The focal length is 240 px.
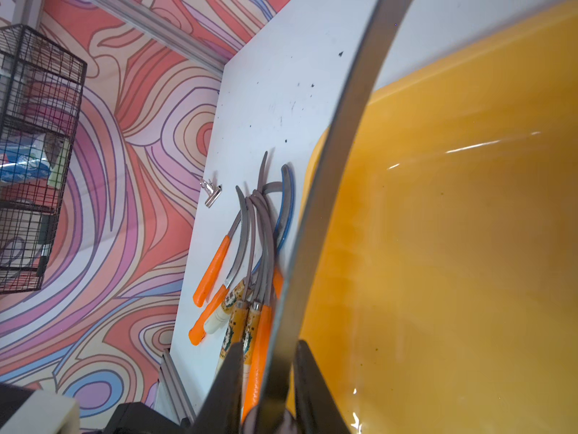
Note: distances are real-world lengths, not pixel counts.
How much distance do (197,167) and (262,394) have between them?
0.63m

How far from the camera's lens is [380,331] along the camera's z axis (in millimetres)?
207

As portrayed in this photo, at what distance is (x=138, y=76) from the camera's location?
0.54 m

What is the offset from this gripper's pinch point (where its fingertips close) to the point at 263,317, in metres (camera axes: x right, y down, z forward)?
(-0.028, 0.069, 0.214)

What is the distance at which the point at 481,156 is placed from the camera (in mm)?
173

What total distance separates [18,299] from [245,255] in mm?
476

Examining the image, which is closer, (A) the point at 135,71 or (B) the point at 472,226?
(B) the point at 472,226

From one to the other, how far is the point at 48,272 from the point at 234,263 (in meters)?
0.41

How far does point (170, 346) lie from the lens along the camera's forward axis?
0.62 metres

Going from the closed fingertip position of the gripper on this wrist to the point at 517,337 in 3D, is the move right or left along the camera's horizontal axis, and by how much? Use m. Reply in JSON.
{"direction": "right", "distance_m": 0.134}

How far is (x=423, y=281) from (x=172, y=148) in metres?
0.61

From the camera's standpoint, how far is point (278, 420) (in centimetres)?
7.4

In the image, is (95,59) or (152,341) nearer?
(95,59)

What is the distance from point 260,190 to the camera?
38.5 centimetres

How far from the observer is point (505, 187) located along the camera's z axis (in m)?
0.16

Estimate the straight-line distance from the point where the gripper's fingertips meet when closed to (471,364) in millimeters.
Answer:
140

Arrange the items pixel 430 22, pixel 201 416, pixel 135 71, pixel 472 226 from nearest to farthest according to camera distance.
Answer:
pixel 201 416 < pixel 472 226 < pixel 430 22 < pixel 135 71

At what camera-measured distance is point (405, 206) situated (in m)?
0.21

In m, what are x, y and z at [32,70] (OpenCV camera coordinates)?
(-0.441, -0.234, 0.384)

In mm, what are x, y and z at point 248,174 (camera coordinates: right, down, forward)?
(-75, -70, 430)

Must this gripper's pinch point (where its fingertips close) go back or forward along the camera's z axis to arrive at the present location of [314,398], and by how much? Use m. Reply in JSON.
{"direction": "back", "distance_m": 0.030}

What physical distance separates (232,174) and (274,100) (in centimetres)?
15.7

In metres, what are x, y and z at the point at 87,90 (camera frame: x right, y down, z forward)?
(-0.429, -0.250, 0.486)

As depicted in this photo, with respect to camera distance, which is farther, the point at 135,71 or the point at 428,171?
the point at 135,71

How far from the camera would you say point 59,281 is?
477 mm

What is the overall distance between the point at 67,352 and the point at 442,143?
0.74 metres

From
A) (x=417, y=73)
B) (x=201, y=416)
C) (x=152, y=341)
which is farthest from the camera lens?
(x=152, y=341)
